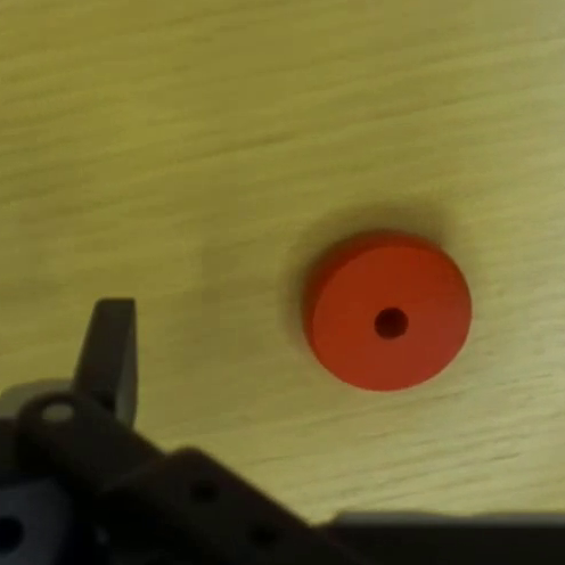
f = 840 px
Is the orange disc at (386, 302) less than 5.9 centimetres wide?
[A] Yes
[B] No
Answer:
[A] Yes
In which direction, left or right, would the orange disc need to slide to be horizontally centred in this wrist-camera image?
[A] left
[B] right
Answer:
[A] left
